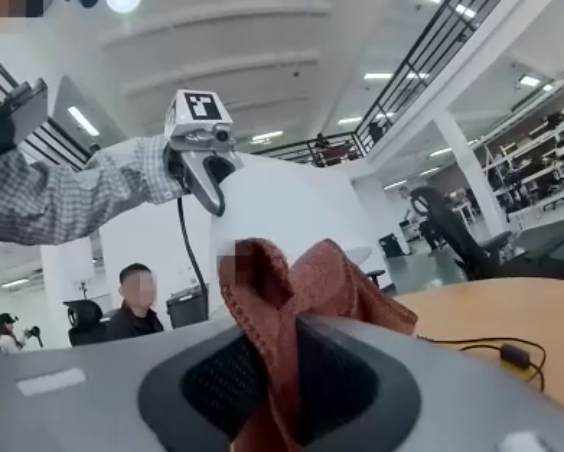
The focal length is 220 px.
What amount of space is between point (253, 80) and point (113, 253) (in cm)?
439.4

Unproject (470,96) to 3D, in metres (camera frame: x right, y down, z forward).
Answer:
(3.028, -2.013, 2.409)

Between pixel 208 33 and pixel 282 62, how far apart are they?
68.21 inches

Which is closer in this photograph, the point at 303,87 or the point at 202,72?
the point at 202,72

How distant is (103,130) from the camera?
3.711 metres

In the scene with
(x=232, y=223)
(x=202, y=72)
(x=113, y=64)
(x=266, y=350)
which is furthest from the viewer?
(x=202, y=72)

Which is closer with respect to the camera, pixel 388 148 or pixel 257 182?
pixel 257 182

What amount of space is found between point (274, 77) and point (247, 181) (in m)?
5.330

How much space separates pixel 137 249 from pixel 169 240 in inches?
17.84

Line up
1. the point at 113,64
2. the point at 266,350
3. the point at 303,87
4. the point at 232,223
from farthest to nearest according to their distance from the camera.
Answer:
the point at 303,87, the point at 113,64, the point at 232,223, the point at 266,350

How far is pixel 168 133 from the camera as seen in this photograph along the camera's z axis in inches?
10.70

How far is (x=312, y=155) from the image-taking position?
4.997 m

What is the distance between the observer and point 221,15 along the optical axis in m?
2.674

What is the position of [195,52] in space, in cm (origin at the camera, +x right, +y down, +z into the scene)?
(-167.5, -323.8, 322.2)

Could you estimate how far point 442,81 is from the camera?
2474 millimetres

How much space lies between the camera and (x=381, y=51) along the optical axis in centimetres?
355.2

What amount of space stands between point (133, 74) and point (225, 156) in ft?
15.892

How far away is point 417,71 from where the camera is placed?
2.973 m

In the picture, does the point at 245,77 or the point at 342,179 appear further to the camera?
the point at 245,77

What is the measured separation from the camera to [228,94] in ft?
14.606

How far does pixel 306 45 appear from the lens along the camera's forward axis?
3.720m

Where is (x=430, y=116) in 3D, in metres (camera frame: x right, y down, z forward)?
(2.590, -1.866, 3.024)

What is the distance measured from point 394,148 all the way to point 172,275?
15.294ft
